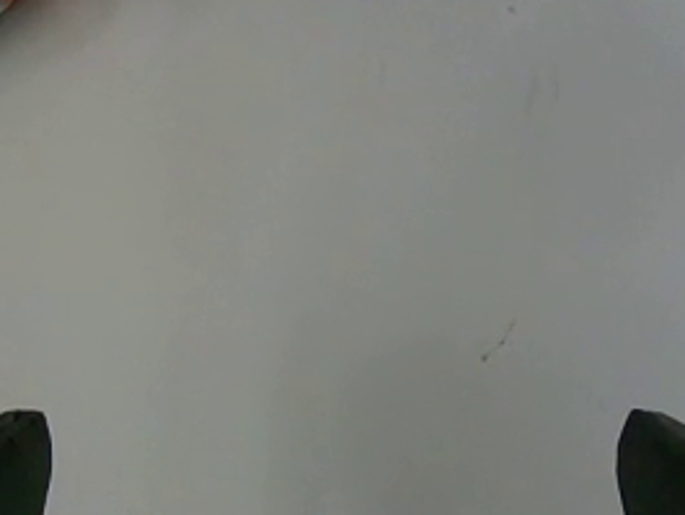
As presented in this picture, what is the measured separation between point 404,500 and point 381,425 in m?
0.035

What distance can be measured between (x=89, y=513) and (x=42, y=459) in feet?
1.020

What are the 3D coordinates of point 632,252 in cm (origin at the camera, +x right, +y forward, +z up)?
(13.5, 47.4, 0.2)

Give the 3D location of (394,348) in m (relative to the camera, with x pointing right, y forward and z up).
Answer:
(0.024, 0.463, -0.042)

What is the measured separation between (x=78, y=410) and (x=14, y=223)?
0.355ft

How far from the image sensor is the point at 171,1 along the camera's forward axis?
56.4cm

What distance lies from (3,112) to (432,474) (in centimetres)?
29.7

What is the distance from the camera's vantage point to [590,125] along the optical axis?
50.6 cm

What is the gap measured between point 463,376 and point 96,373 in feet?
0.556

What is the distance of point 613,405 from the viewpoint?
44.2cm

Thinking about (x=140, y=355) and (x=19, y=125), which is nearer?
(x=140, y=355)

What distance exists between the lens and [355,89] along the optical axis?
527mm

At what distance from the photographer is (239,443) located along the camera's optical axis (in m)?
0.449

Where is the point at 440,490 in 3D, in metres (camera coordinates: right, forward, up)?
(0.042, 0.432, -0.100)

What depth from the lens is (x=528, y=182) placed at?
0.495m

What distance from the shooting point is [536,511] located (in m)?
0.425

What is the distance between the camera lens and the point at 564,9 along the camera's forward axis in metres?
0.539

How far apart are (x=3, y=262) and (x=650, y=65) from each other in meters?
0.339

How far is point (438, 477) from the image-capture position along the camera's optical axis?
0.435m
